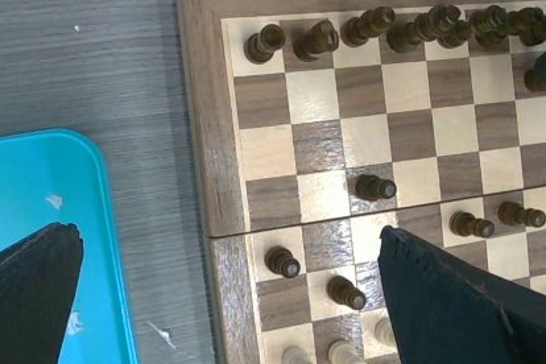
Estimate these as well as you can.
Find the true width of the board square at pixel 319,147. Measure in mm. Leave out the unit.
29

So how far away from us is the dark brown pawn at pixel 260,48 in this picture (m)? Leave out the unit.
0.272

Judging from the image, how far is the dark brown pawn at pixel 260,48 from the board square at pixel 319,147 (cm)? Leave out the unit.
6.9

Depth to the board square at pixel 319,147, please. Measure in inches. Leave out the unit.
11.9

